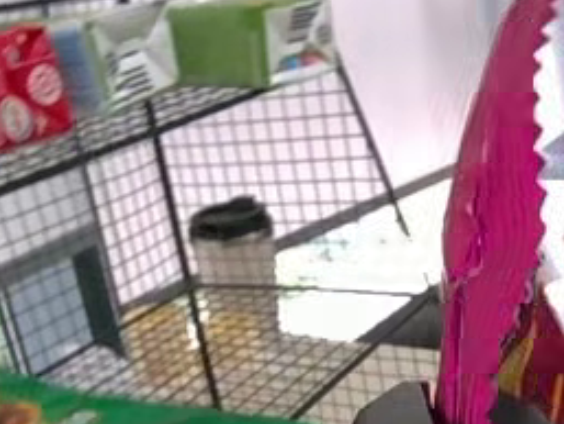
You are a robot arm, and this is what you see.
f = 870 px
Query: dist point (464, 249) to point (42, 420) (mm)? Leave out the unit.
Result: 299
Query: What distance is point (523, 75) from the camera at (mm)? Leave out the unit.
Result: 84
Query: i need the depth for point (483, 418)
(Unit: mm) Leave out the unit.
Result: 76
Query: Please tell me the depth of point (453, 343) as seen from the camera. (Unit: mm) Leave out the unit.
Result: 80
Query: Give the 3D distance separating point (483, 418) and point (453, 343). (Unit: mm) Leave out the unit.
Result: 8
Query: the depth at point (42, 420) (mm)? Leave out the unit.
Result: 346
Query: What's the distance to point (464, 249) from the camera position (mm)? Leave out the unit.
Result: 81
